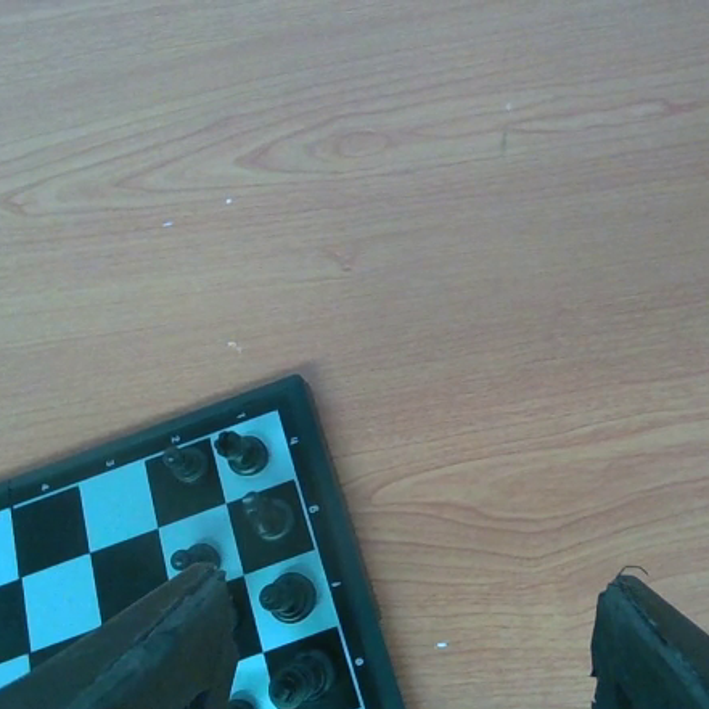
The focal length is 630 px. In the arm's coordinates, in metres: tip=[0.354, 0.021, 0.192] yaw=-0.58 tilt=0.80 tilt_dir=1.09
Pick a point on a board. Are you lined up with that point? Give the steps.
Board: pixel (12, 569)
Where the gripper would land, going straight down: (459, 609)
Gap right in the image: about -0.194 m
Gap up in the image: about 0.013 m
Image right, in the arm's axes = (cos(yaw), sin(yaw)) = (cos(-0.58), sin(-0.58)) = (0.836, -0.548)
Image up, in the arm's axes = (-sin(yaw), cos(yaw)) = (0.548, 0.836)
Move = gap right * image right + gap up * image up = -0.194 * (0.836, -0.548) + 0.013 * (0.548, 0.836) = (-0.155, 0.117) m
Target = tip + move = (0.354, 0.021) + (-0.155, 0.117) = (0.199, 0.138) m
Distance to move = sqrt((-0.155)^2 + 0.117^2) = 0.194 m
Lined up (within 0.02 m)? 0.194 >= 0.02, so no
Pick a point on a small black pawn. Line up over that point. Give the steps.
Small black pawn: pixel (243, 450)
Where the gripper would land, going straight down: (459, 609)
Gap right in the image: about -0.087 m
Gap up in the image: about 0.061 m
Image right, in the arm's axes = (cos(yaw), sin(yaw)) = (cos(-0.58), sin(-0.58)) = (0.836, -0.548)
Image up, in the arm's axes = (-sin(yaw), cos(yaw)) = (0.548, 0.836)
Move = gap right * image right + gap up * image up = -0.087 * (0.836, -0.548) + 0.061 * (0.548, 0.836) = (-0.039, 0.099) m
Target = tip + move = (0.354, 0.021) + (-0.039, 0.099) = (0.315, 0.120) m
Distance to move = sqrt((-0.039)^2 + 0.099^2) = 0.106 m
Lined up already (within 0.02 m)? 0.106 >= 0.02, so no
